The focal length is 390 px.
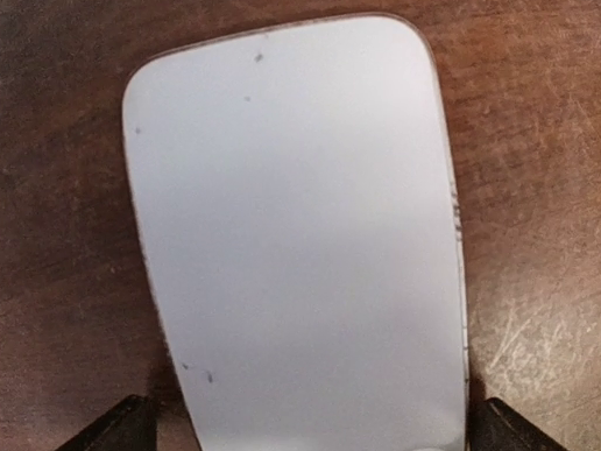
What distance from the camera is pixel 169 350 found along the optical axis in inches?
3.54

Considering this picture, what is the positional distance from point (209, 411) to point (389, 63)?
93 mm

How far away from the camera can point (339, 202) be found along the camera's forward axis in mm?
80

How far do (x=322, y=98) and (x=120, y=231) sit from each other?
0.190 feet

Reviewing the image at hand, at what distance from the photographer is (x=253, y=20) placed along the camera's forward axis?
0.082 metres

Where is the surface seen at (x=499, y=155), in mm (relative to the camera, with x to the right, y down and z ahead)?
(47, -16, 84)

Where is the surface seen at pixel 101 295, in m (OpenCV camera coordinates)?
(-0.053, 0.018, 0.094)

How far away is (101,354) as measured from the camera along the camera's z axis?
0.097 meters

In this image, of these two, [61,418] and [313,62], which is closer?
[313,62]

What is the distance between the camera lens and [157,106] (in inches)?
3.15

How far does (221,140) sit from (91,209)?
0.041 meters

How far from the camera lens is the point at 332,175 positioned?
80 mm

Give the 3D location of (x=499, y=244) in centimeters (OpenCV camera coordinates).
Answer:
(4.8, 0.5, 8.6)

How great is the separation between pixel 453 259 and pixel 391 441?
4.9 centimetres

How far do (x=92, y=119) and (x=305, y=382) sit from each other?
0.083 metres

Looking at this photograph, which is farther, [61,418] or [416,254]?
[61,418]

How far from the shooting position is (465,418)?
0.281 feet

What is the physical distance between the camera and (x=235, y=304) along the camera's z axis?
86 mm

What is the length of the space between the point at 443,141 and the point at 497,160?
1.8cm

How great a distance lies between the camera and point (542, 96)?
0.081 m
